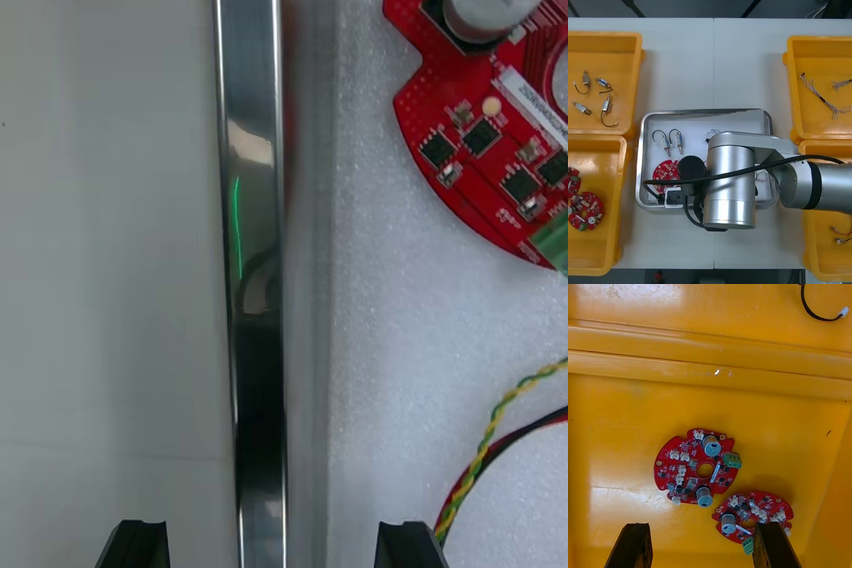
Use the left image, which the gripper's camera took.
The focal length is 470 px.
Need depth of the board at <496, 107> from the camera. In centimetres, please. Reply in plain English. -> Looking through the camera, the board at <496, 107> is about 10 centimetres away.
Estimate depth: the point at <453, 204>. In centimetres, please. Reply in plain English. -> The camera sees the point at <453, 204> at a depth of 11 centimetres.
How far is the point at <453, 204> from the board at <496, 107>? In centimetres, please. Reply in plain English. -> Taking depth into account, the point at <453, 204> and the board at <496, 107> are 2 centimetres apart.
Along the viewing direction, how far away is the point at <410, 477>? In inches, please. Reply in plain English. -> Seen from the camera, the point at <410, 477> lies at a depth of 5 inches.
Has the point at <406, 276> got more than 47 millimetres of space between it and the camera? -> Yes.
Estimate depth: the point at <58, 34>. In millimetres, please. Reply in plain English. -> Measured from the camera, the point at <58, 34> is 115 millimetres away.
